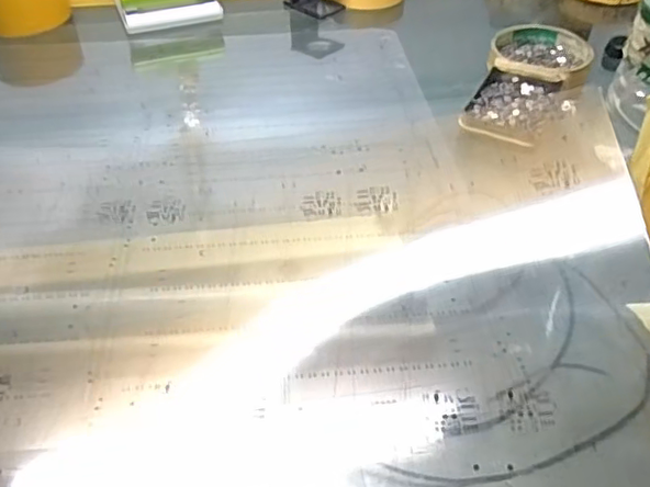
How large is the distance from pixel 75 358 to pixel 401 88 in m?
0.34

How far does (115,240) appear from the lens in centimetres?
38.8

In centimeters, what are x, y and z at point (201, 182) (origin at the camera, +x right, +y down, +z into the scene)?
(-8.1, -4.0, 40.4)

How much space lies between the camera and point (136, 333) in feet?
1.11

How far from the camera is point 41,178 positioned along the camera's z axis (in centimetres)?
42.9

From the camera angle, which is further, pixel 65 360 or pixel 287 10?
pixel 287 10

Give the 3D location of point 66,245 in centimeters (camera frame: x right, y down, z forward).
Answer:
(-16.0, 0.1, 38.4)

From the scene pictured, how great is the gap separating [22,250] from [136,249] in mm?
69

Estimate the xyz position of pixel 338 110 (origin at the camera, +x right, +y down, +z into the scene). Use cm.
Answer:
(1.0, -10.8, 50.9)

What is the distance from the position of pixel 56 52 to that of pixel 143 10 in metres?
0.12

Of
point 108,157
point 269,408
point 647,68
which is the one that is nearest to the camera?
point 269,408

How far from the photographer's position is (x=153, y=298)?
1.175ft

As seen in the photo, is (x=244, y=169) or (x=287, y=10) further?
(x=287, y=10)

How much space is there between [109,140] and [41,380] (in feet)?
0.70

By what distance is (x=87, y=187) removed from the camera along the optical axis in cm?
42.2

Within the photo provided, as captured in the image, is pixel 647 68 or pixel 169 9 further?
pixel 169 9

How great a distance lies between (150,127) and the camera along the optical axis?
1.593 feet

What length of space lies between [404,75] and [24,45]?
391 mm

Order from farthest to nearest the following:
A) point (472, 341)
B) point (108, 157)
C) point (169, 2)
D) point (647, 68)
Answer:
point (169, 2), point (472, 341), point (108, 157), point (647, 68)

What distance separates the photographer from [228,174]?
0.41 meters

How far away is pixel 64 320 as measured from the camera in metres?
0.34

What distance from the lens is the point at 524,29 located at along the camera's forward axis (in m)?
0.58

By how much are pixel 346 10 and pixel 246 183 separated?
1.157ft
